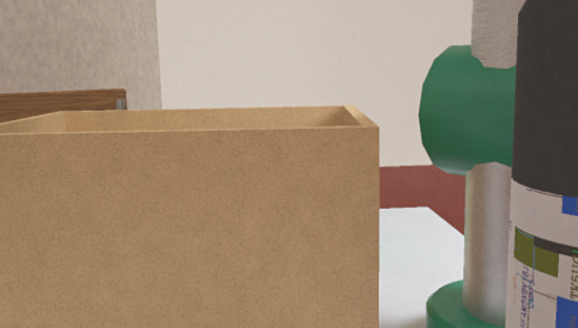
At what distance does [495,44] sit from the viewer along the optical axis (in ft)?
1.189

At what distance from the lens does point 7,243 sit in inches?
15.50

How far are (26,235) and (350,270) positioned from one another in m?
0.224

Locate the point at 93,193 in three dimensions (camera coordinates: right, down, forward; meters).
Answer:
(-0.133, 0.020, 0.386)

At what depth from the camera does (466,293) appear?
41.1 cm

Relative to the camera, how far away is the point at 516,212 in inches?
10.58

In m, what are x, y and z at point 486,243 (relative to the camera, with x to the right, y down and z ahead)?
(0.133, 0.053, 0.385)

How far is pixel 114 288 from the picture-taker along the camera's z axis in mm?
397

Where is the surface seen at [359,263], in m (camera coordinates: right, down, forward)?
(0.048, 0.067, 0.390)

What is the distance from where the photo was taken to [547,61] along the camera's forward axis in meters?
0.239

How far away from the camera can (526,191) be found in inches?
10.16

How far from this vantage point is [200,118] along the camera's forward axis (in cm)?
56.6

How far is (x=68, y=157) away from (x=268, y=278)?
0.158 meters

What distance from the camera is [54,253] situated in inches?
15.52
